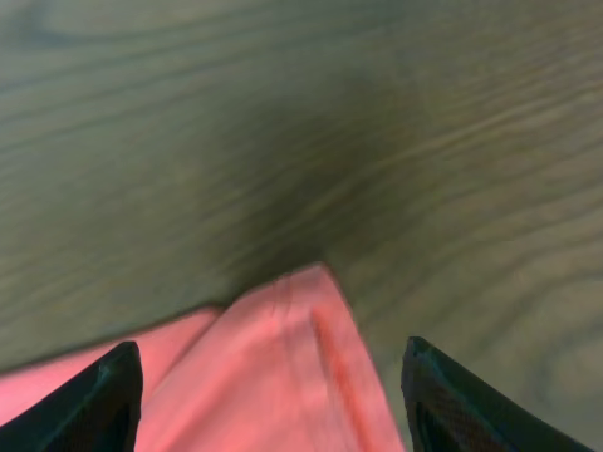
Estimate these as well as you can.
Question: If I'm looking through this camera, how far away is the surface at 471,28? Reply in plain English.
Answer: Depth: 211 mm.

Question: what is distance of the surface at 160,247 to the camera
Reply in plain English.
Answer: 190 mm or so.

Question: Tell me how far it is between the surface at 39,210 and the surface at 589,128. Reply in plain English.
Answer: approx 268 mm

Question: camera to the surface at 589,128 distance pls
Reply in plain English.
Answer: Around 198 mm.

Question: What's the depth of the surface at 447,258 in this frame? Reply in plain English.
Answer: Approximately 187 mm.

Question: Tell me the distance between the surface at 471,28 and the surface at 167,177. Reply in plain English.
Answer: Approximately 170 mm.

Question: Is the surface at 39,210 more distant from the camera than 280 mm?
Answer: no

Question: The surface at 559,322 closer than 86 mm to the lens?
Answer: no

